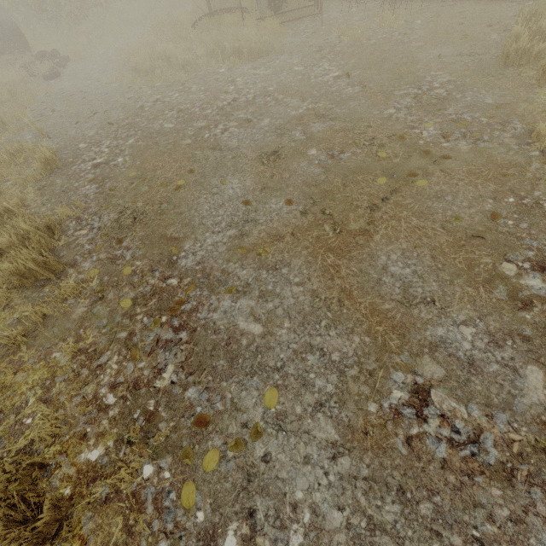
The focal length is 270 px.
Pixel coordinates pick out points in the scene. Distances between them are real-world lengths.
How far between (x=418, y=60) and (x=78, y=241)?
6831mm

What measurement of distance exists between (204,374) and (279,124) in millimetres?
4266

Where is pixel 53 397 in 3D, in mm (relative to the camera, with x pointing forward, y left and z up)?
(2398, 1930, -1091)

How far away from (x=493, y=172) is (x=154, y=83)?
27.0 ft

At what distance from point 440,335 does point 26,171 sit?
6.85m

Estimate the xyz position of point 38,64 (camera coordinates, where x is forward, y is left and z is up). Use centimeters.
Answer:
(973, 834, 743)

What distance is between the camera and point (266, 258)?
2947 millimetres

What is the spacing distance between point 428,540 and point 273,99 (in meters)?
6.36

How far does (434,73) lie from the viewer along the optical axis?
4.90 meters

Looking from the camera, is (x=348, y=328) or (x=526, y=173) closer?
(x=348, y=328)

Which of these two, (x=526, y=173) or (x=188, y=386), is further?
(x=526, y=173)

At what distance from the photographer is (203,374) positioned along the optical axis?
2.29m

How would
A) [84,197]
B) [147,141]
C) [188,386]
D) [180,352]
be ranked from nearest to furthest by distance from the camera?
[188,386], [180,352], [84,197], [147,141]

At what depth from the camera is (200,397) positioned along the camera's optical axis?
2178 millimetres

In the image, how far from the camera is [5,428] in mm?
2301

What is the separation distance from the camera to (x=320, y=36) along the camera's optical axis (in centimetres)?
742

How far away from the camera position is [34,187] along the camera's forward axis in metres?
4.91

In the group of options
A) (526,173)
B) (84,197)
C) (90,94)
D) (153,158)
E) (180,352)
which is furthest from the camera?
(90,94)

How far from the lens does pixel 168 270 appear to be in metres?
3.08

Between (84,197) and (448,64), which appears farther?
(448,64)

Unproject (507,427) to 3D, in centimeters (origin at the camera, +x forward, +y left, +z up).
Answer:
(174, -149, -99)

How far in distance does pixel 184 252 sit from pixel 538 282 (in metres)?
3.40

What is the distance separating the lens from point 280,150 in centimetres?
423
